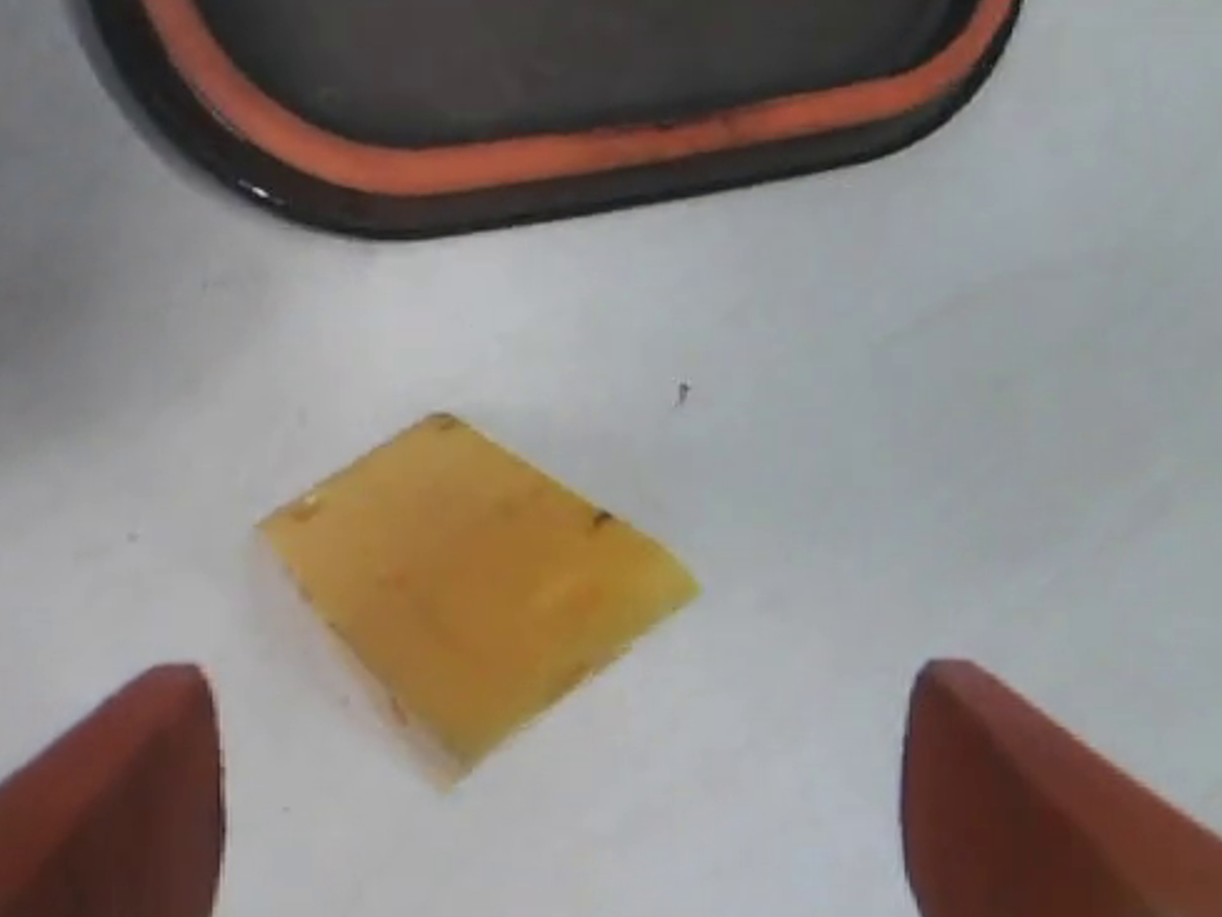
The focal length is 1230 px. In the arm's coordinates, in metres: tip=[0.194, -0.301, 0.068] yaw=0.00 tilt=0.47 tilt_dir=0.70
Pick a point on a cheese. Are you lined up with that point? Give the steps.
Cheese: at (476, 595)
Where the gripper would land: (542, 740)
Error right in the image ≈ -0.001 m
Error up in the image ≈ 0.012 m
Image right, in the arm's axes = (cos(yaw), sin(yaw)) = (cos(0.00), sin(0.00)) = (1.000, 0.000)
Image up, in the arm's axes = (-sin(yaw), cos(yaw)) = (0.000, 1.000)
Move = error right × image right + error up × image up = -0.001 × (1.000, 0.000) + 0.012 × (0.000, 1.000) = (-0.001, 0.012) m
Goal = tip + move = (0.194, -0.301) + (-0.001, 0.012) = (0.193, -0.289) m
Distance to move = √((-0.001)² + 0.012²) = 0.012 m
Lined up (within 0.02 m)? 0.012 < 0.02, so yes
